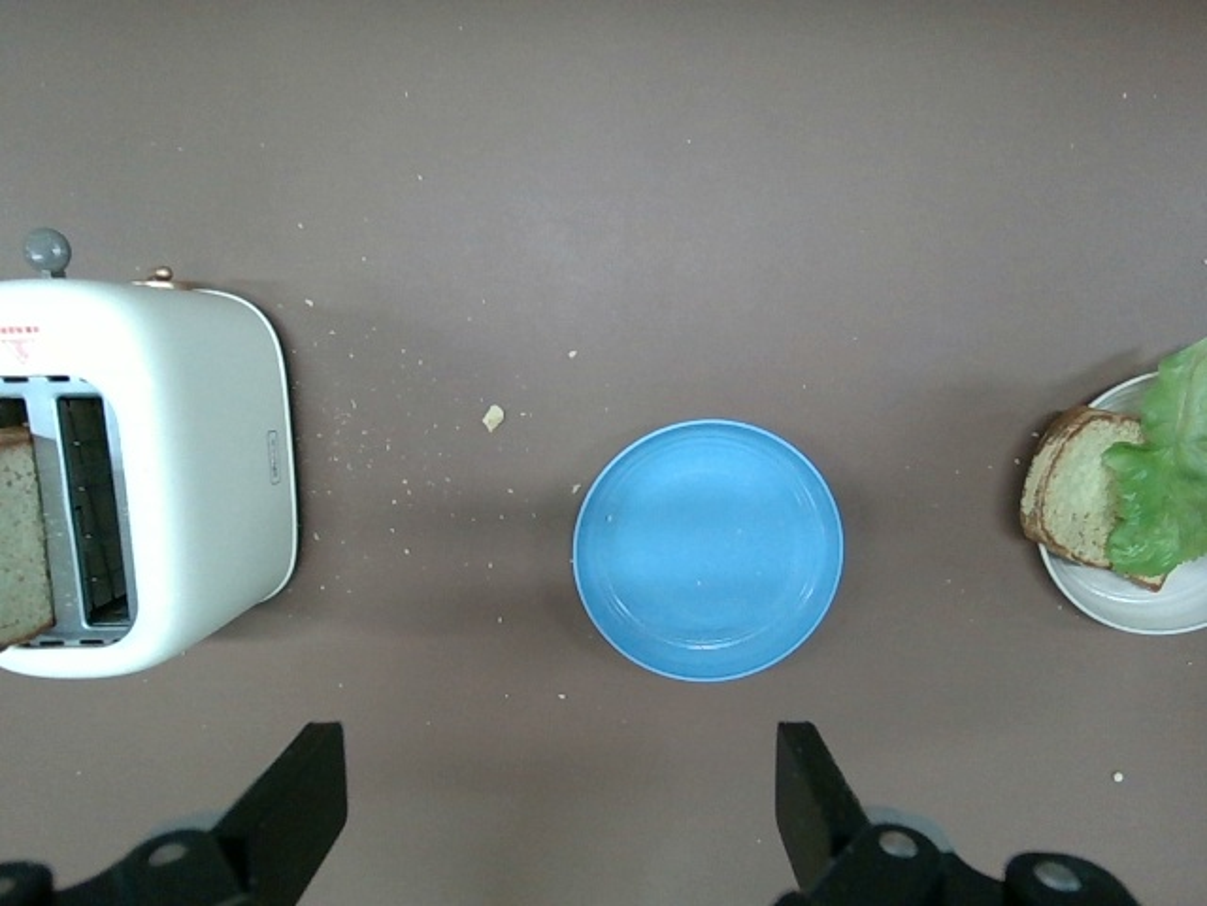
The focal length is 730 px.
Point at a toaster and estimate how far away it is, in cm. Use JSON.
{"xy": [148, 387], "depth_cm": 38.6}
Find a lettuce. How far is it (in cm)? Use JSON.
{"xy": [1158, 533], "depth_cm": 51.3}
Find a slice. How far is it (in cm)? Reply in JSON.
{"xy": [1070, 486], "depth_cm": 50.9}
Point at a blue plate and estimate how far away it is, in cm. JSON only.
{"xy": [710, 529], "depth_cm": 55.4}
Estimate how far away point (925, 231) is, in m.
0.525
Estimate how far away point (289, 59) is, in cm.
50.9
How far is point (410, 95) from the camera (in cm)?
51.2
